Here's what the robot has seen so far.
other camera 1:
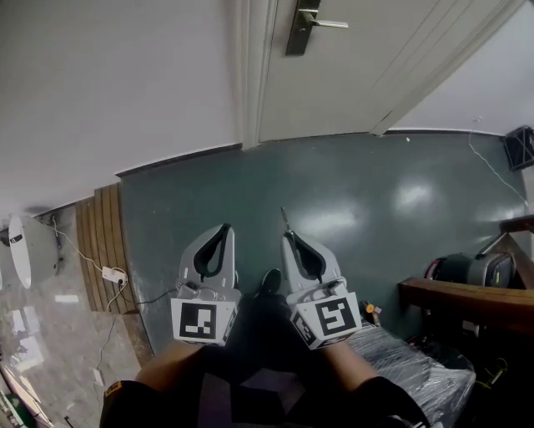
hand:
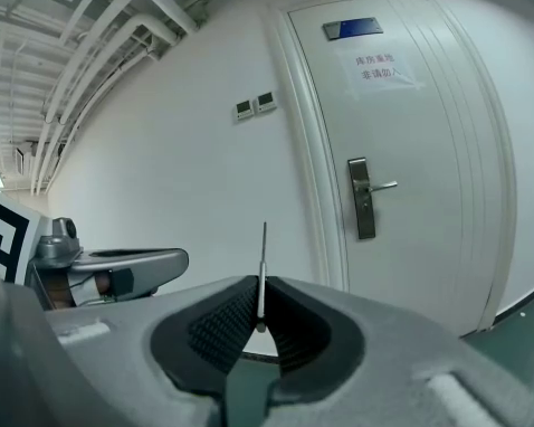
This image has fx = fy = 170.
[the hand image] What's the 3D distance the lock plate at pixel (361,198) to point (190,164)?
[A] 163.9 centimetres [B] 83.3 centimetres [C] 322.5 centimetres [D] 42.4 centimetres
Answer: B
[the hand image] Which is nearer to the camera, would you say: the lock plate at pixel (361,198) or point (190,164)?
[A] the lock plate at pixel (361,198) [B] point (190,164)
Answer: A
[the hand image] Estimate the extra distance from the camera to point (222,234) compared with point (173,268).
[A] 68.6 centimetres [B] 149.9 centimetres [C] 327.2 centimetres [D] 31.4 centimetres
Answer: A
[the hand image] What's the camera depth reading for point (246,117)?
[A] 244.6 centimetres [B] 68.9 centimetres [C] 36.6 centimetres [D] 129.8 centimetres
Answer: B
